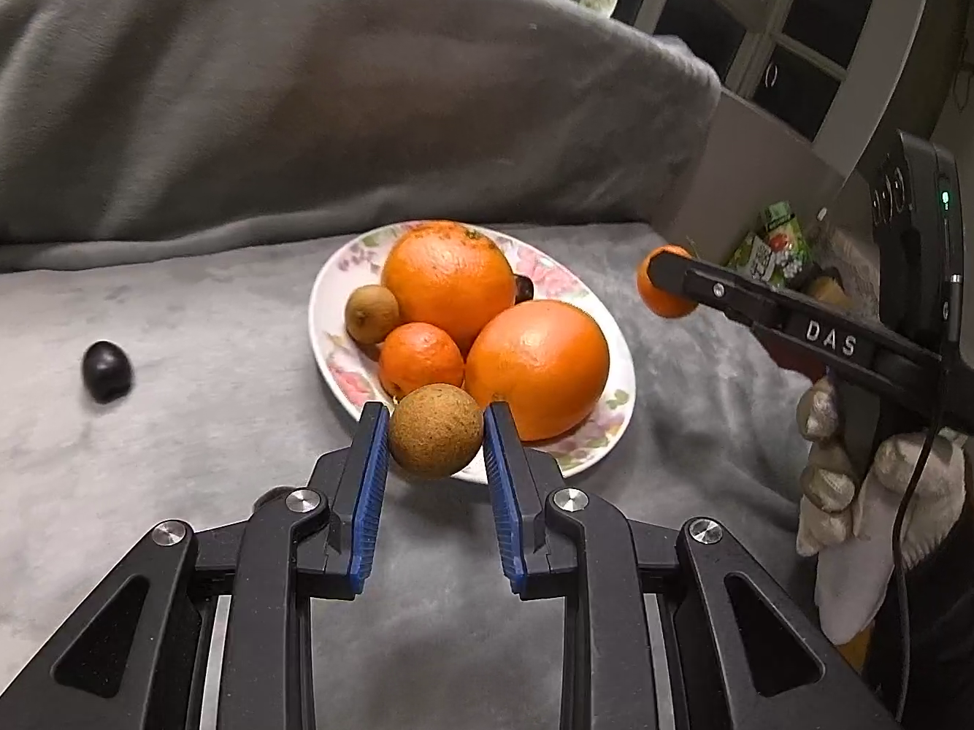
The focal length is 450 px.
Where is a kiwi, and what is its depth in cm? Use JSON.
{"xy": [371, 312], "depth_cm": 20.8}
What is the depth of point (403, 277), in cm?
22.2
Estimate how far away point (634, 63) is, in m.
0.31
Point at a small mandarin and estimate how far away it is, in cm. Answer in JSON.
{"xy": [420, 355], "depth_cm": 19.6}
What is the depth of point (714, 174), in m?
0.49
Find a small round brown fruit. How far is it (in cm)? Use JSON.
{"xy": [436, 430], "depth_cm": 10.8}
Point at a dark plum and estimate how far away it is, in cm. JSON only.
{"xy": [106, 371], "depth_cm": 16.4}
